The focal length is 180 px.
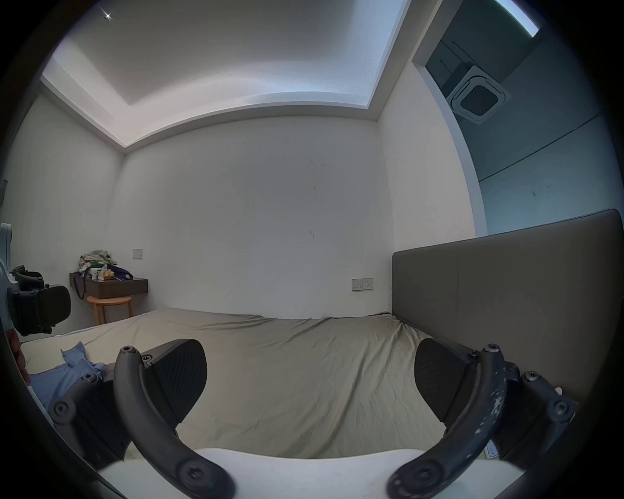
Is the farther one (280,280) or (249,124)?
(249,124)

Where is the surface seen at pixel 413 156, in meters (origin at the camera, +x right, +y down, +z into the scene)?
(0.704, -0.650, 1.054)

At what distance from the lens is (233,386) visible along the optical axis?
47.6 cm

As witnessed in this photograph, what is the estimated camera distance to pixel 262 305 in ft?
4.479

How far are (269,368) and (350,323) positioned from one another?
0.726 m

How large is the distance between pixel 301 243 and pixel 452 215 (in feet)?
3.416

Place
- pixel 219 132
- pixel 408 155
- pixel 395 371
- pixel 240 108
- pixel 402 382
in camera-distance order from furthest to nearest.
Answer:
pixel 219 132
pixel 240 108
pixel 408 155
pixel 395 371
pixel 402 382

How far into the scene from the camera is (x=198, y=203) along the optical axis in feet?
4.658

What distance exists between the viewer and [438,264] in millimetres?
795

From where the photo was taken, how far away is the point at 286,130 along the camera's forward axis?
151.0cm

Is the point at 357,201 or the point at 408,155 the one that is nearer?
the point at 408,155

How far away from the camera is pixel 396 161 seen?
1.305 meters

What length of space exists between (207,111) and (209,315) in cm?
203.4

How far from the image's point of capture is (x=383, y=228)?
1445 millimetres

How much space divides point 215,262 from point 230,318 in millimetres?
464

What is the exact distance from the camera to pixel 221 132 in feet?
4.914

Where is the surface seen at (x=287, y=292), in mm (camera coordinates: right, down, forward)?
(-187, 327, 1381)

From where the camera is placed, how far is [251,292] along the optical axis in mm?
1372

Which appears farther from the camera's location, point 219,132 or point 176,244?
point 219,132

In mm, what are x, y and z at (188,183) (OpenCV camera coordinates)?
(-1188, -639, 1434)

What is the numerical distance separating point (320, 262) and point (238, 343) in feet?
2.711

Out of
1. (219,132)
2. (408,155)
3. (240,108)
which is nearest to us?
(408,155)

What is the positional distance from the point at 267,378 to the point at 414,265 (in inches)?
39.48
